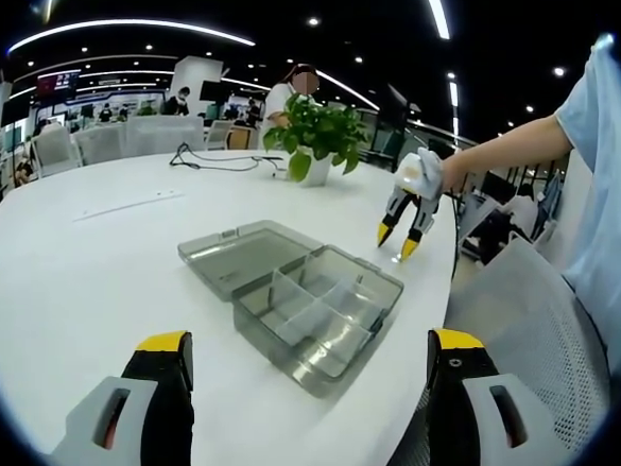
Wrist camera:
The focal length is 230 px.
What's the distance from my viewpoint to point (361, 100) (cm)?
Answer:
Point (361, 100) sits about 460.1 cm away.
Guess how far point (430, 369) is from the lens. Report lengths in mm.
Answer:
Approximately 79 mm.
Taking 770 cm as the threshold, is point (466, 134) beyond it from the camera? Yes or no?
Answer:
No.
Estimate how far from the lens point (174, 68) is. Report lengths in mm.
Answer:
Its depth is about 3429 mm.
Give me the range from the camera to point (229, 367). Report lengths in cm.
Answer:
15.7 cm or so.
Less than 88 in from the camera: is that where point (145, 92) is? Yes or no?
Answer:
No.
